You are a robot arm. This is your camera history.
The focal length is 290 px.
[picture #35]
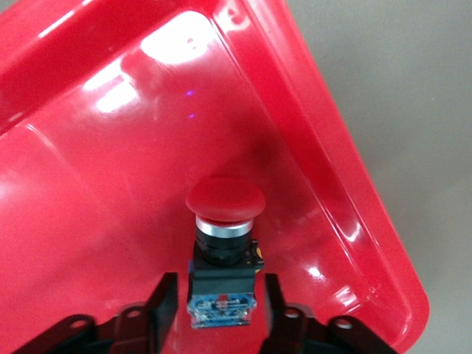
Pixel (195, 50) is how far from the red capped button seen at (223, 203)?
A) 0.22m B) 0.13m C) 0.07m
C) 0.07m

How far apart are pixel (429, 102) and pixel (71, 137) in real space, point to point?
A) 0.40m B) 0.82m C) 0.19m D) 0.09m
C) 0.19m

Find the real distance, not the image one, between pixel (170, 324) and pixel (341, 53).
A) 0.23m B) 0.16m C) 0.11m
B) 0.16m

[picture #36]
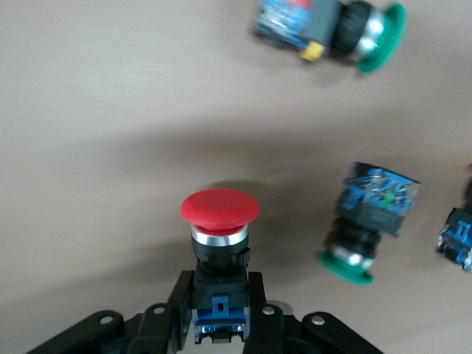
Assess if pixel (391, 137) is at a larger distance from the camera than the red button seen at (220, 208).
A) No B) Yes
B) Yes

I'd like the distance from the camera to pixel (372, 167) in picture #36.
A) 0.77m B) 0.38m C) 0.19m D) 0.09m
C) 0.19m

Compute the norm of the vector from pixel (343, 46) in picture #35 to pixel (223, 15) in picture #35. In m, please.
0.06m

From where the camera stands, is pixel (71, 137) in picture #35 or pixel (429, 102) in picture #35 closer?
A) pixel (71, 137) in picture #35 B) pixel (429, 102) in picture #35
A) pixel (71, 137) in picture #35

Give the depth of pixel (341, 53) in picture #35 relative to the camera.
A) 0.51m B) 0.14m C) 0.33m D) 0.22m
B) 0.14m

